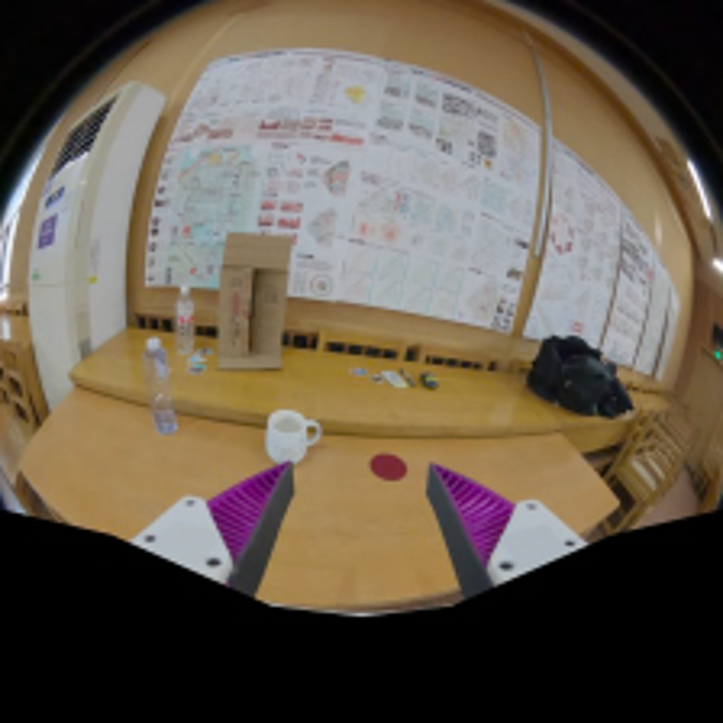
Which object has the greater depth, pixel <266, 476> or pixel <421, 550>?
I'd go with pixel <421, 550>.
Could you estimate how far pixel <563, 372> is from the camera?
The depth is 94.4 cm.
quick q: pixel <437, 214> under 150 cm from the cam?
Yes.
